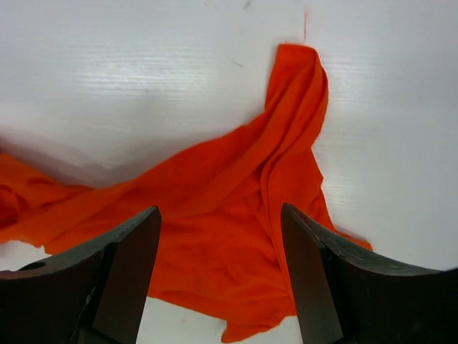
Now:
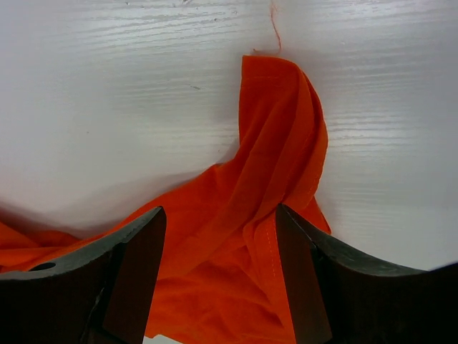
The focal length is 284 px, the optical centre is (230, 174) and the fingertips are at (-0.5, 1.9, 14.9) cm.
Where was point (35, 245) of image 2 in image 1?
[62, 185]
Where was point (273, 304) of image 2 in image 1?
[276, 250]
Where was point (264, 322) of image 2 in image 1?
[266, 267]
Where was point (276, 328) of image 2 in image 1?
[276, 273]
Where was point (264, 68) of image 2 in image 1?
[292, 53]
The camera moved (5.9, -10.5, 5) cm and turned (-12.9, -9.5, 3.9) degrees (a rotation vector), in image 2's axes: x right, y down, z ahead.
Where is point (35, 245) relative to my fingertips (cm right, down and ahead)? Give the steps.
Same point in image 1: (62, 185)
Lens distortion: small
With the camera's turn undone = (62, 185) rotated by (12.9, 9.5, -3.9) degrees = (118, 131)
Disparity in y = 131 − 245 = -114 px
Pixels from centre = 131 − 174 = -43 px
Depth = (focal length × move down − pixels from centre × move ahead) / disparity = (284 × (-10.5) − (-43) × 5) / (-114) = (-2982 − (-215)) / (-114) = -2767 / (-114) = 24.3 cm
Right of the camera ≈ -17.0 cm
Down from the camera ≈ 6.2 cm
From the fingertips = (right, down, depth) − fingertips = (-17.0, 6.2, 24.3) − (-0.5, 1.9, 14.9) = (-16.5, 4.3, 9.4) cm
Between the fingers? no
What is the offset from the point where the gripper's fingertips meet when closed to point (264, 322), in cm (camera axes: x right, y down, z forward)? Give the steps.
Same point in image 1: (266, 267)
Lens distortion: small
With the camera's turn undone = (266, 267) rotated by (12.9, 9.5, -3.9) degrees = (317, 198)
Disparity in y = 198 − 322 = -124 px
Pixels from centre = 198 − 174 = 24 px
Depth = (focal length × move down − pixels from centre × move ahead) / disparity = (284 × (-10.5) − 24 × 5) / (-124) = (-2982 − 120) / (-124) = -3102 / (-124) = 25.0 cm
Right of the camera ≈ 3.0 cm
Down from the camera ≈ 13.2 cm
From the fingertips = (right, down, depth) − fingertips = (3.0, 13.2, 25.0) − (-0.5, 1.9, 14.9) = (3.5, 11.3, 10.1) cm
Between the fingers? no
